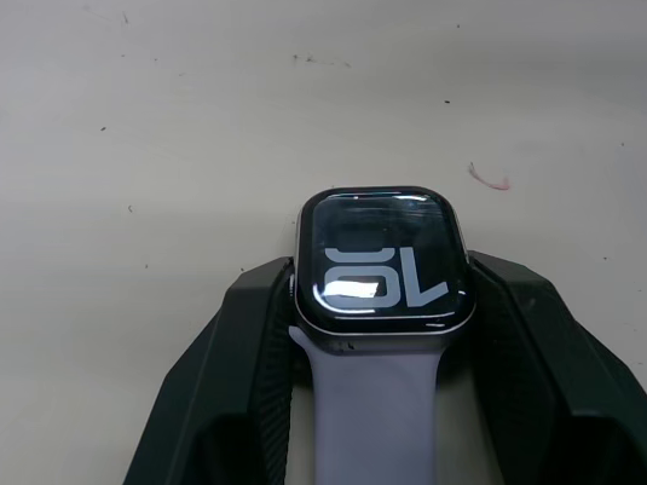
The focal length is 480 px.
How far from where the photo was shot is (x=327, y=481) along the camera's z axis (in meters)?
0.08

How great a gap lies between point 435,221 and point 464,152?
37 millimetres

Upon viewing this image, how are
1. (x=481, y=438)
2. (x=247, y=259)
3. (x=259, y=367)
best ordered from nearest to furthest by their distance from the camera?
(x=259, y=367)
(x=481, y=438)
(x=247, y=259)

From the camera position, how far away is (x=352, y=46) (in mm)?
149

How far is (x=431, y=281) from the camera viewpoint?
3.43 inches

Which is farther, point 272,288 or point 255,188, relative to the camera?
point 255,188

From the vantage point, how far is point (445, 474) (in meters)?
0.09

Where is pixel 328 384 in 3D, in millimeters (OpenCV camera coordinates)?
(1, 25, 84)

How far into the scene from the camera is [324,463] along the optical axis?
3.09 inches

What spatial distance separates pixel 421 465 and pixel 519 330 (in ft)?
0.09

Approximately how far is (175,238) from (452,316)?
0.07 meters

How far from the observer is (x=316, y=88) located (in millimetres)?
140

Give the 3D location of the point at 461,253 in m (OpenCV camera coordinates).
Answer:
(0.027, 0.002, 0.092)

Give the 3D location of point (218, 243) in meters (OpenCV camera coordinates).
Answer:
(-0.025, 0.000, 0.113)

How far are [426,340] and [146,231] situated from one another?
0.07 metres

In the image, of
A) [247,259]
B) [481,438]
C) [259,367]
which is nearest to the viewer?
[259,367]

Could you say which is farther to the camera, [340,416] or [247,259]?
[247,259]

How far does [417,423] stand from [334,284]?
0.03 metres

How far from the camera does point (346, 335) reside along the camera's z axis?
84 mm

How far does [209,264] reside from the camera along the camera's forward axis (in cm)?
11.0

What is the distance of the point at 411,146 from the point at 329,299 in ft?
0.19

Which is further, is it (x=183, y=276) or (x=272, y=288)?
(x=183, y=276)

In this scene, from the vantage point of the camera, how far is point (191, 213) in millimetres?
117
